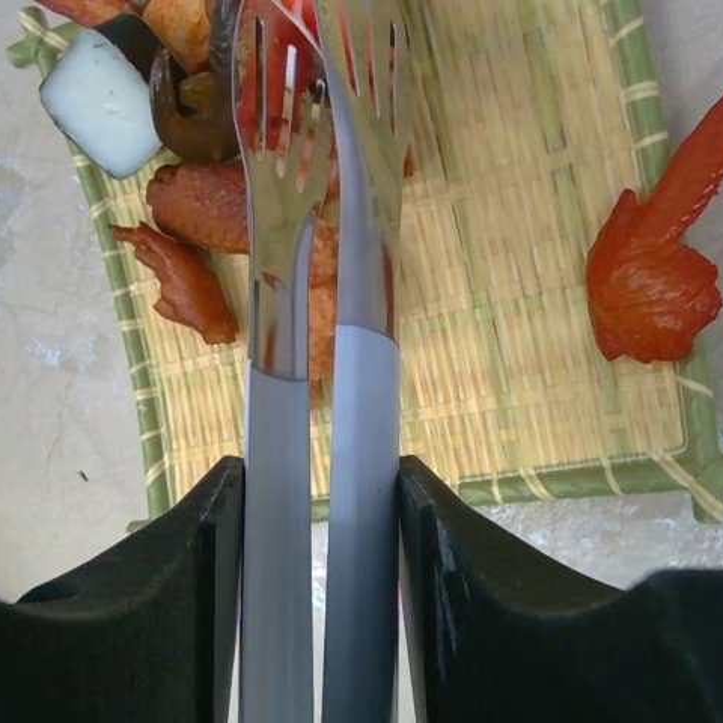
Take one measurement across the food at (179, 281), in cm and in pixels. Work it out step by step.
True size ~ 5.2 cm
Edges: (149, 226), (213, 344)
Size in pixels = sqrt((213 - 149)**2 + (344 - 226)**2) = 134 px
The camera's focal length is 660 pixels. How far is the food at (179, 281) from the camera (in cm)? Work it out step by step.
Depth = focal length * true size / size in pixels = 660 * 5.2 / 134 = 25.6 cm
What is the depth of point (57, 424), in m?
0.315
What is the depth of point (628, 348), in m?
0.189
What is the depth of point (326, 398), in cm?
24.7
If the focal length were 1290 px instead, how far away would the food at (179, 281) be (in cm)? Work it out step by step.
Depth = focal length * true size / size in pixels = 1290 * 5.2 / 134 = 50.1 cm
